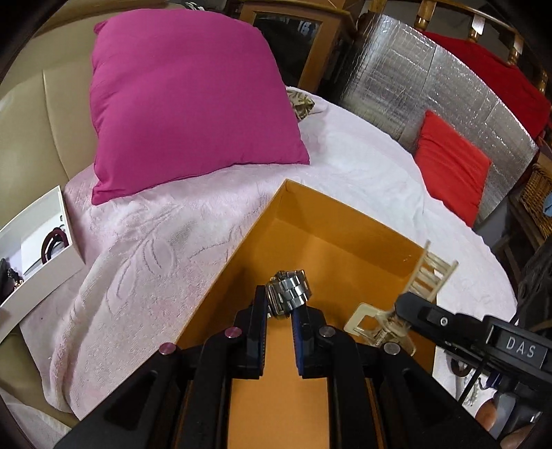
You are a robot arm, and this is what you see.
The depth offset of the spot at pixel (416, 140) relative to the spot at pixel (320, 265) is 50.7cm.
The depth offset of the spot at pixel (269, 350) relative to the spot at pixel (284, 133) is -18.3cm.
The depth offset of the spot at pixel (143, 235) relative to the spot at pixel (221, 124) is -5.3cm.
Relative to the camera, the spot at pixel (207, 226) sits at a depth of 24.7cm.
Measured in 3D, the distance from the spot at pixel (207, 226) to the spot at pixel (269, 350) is 15.8cm.
